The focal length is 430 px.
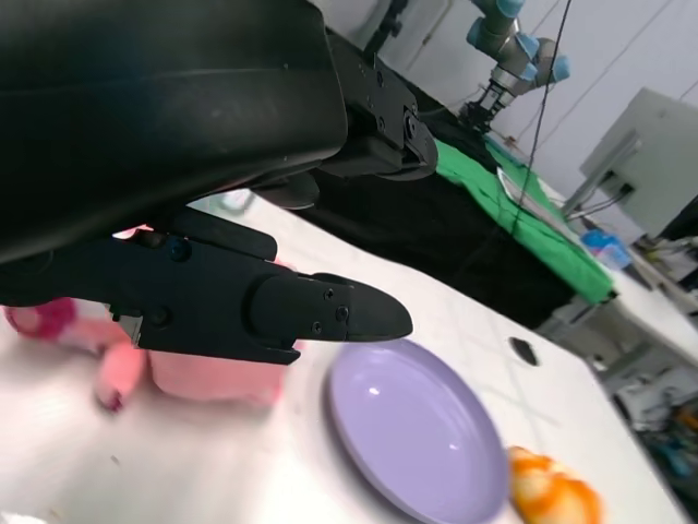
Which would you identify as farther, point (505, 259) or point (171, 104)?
point (505, 259)

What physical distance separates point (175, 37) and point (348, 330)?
0.252ft

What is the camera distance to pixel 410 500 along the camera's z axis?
352mm

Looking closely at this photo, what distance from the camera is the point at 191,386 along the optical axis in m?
0.300

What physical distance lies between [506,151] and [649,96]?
0.521 m

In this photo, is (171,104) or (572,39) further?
(572,39)

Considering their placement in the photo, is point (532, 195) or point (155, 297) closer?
point (155, 297)

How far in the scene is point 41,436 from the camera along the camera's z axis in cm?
24.7

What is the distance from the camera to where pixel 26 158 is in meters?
0.053

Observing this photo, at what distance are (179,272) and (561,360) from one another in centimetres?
82.7

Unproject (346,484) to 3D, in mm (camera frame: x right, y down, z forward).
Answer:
(-7, 175, 340)

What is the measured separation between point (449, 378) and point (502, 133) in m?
1.617

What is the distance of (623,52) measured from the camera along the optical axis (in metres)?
1.924

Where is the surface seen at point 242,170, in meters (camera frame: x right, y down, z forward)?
(-0.019, -0.016, 0.074)

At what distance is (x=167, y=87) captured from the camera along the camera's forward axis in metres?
0.062

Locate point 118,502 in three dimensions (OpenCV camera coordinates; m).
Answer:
(-0.135, 0.137, 0.244)

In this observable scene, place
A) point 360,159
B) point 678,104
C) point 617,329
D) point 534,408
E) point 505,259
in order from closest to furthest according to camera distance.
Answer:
point 360,159 → point 534,408 → point 505,259 → point 678,104 → point 617,329

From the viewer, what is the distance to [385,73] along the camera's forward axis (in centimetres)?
13.5

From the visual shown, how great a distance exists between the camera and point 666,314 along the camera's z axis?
4.441ft

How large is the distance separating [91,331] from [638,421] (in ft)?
9.387

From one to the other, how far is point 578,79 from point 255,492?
7.396 ft

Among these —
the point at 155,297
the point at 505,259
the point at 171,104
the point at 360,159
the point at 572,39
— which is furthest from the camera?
the point at 572,39

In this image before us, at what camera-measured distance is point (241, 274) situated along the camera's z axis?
0.099m
